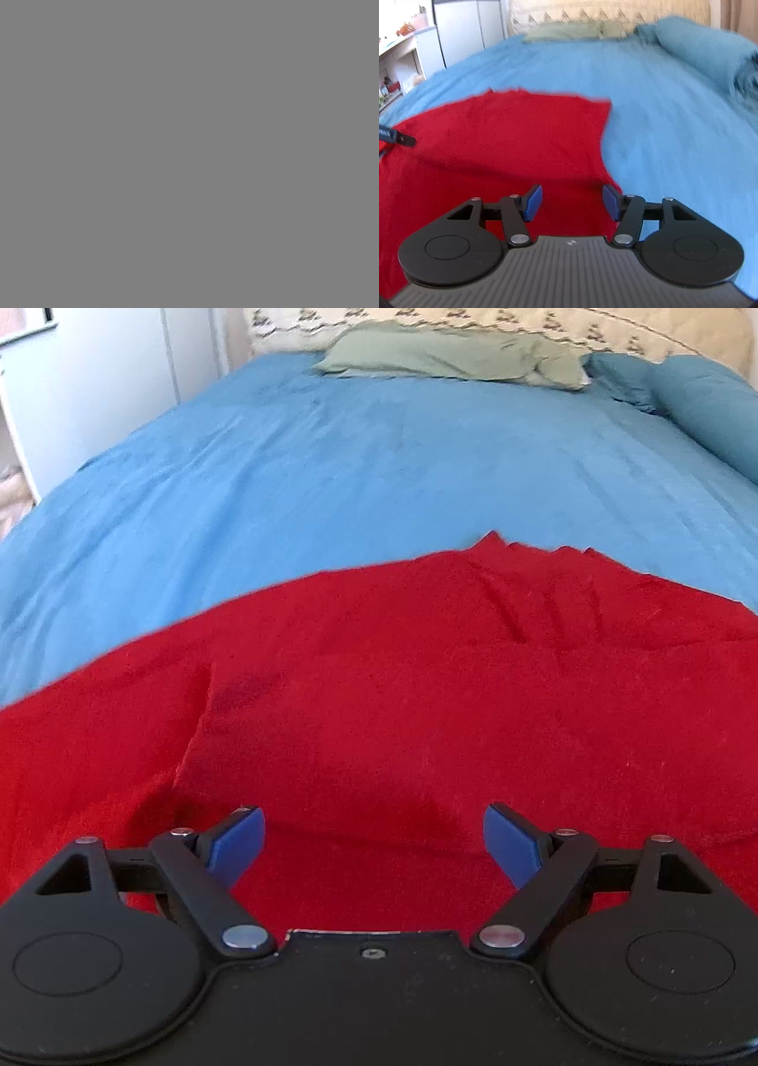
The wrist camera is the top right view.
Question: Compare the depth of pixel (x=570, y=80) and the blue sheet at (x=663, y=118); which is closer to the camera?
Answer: the blue sheet at (x=663, y=118)

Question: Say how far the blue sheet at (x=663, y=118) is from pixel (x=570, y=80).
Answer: approximately 226 millimeters

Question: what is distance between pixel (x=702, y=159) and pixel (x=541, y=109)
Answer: approximately 219 millimeters

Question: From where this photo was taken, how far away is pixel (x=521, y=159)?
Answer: approximately 173 millimeters

